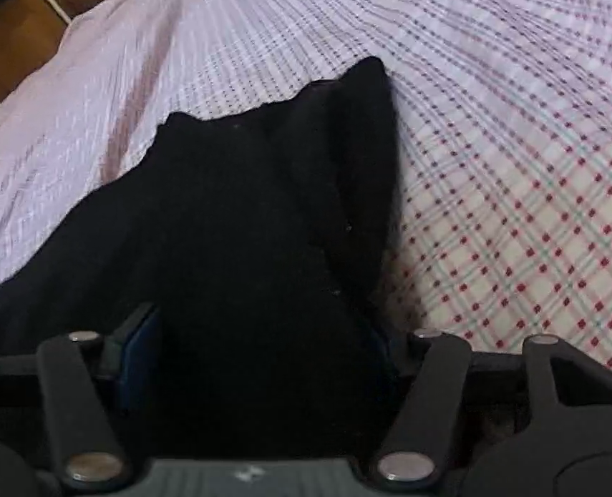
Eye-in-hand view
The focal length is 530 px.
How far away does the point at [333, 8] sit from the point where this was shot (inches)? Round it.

approximately 12 in

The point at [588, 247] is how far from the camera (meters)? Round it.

approximately 0.11 m

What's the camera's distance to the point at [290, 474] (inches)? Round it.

approximately 2 in

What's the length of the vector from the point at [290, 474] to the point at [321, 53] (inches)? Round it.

approximately 9 in

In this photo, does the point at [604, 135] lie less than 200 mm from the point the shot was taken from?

yes

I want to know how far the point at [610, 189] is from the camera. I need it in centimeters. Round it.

approximately 11 cm

